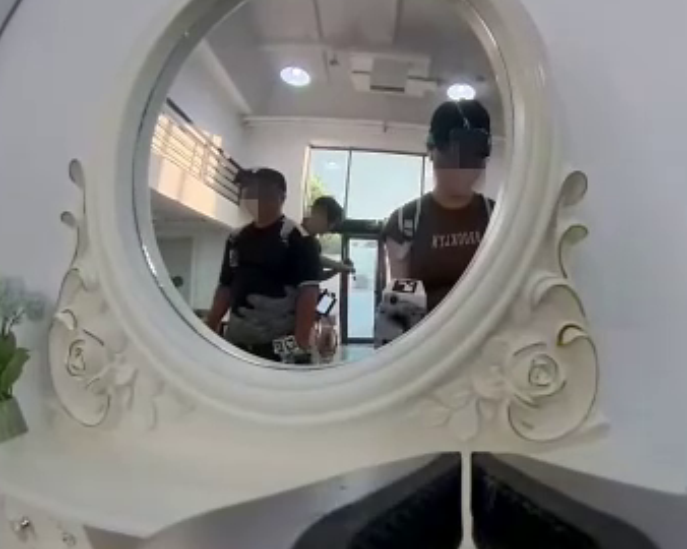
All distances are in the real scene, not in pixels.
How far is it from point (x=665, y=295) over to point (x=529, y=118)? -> about 340 millimeters
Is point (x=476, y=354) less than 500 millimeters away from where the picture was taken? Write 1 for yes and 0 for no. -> 1
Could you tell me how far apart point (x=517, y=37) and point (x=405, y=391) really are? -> about 425 millimeters
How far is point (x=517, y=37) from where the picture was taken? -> about 280 millimeters
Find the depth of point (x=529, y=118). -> about 273 millimeters
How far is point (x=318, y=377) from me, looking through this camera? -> about 291 millimeters
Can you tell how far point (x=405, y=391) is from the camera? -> about 270 millimeters
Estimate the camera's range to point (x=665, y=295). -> about 281 millimeters
